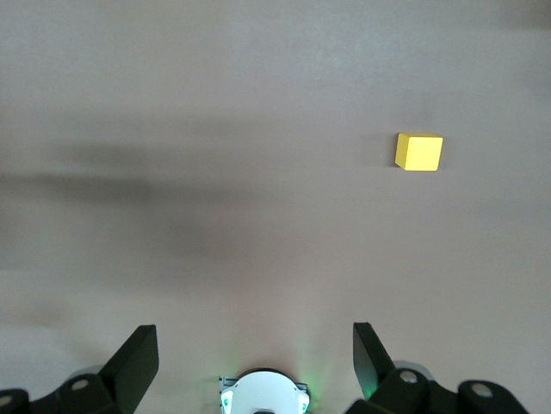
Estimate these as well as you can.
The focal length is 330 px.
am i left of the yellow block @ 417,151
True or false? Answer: true
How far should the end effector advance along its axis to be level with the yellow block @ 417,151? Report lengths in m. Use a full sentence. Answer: Only counting the approach direction, the yellow block @ 417,151 is forward of the fingertip plane by 0.338m.
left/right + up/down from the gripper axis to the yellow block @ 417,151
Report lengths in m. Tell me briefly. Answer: Shift 0.221m right and 0.105m up.
